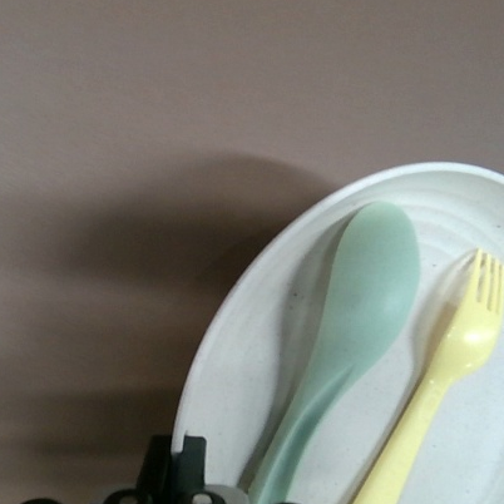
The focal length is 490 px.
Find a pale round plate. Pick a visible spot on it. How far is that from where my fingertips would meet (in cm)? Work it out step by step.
Where the fingertips would meet: pixel (176, 483), depth ≈ 16.4 cm
Pale round plate: pixel (497, 475), depth ≈ 23.0 cm
Forward = object depth - fingertip depth = 23.0 - 16.4 = 6.6 cm
Right of the fingertips ≈ 14.9 cm
Down from the fingertips ≈ 2.2 cm
Distance = sqrt(forward^2 + right^2 + down^2) = sqrt(6.6^2 + 14.9^2 + 2.2^2) = 16.4 cm
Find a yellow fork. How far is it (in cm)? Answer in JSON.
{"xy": [467, 345], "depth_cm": 20.9}
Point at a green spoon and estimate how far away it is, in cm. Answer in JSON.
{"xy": [374, 278], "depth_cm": 18.6}
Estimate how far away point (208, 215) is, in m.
0.22
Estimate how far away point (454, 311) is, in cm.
21.2
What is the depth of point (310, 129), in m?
0.23
